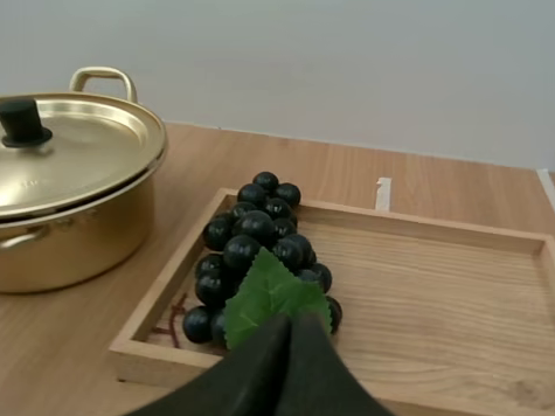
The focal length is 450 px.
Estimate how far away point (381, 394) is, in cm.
22.3
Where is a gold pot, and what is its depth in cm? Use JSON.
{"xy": [50, 195], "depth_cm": 25.4}
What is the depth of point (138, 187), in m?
0.291
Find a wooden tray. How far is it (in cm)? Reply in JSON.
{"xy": [460, 311], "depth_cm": 29.2}
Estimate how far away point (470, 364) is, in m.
0.259
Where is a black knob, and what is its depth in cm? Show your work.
Pixel: (20, 120)
Edge pixels: (14, 98), (29, 146)
Apparent size = √((29 − 14)² + (146 − 98)²) = 50 px
True size ≈ 3.1 cm
Depth = focal length × true size / apparent size = 450 × 3.1 / 50 = 27.9 cm
